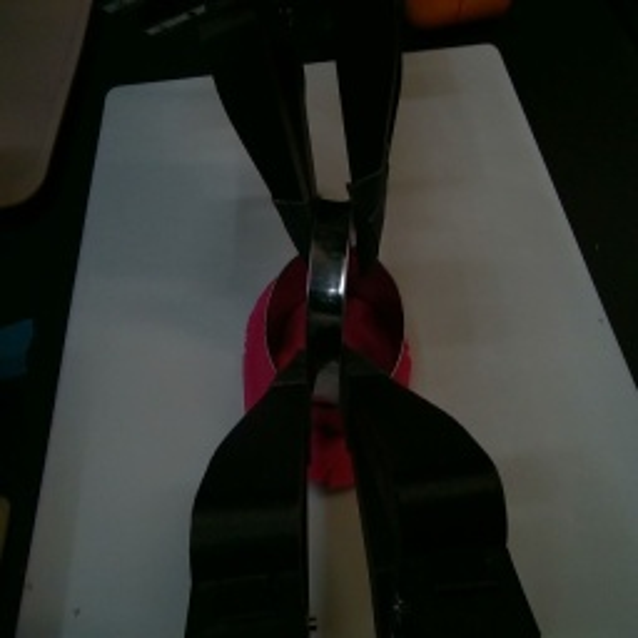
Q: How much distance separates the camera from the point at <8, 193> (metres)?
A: 0.232
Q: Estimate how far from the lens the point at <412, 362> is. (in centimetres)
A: 19.2
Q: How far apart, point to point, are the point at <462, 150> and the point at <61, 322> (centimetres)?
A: 23.7
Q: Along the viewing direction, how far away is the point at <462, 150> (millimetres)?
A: 232
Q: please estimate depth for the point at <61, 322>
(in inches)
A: 8.0
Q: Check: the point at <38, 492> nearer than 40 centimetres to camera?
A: Yep
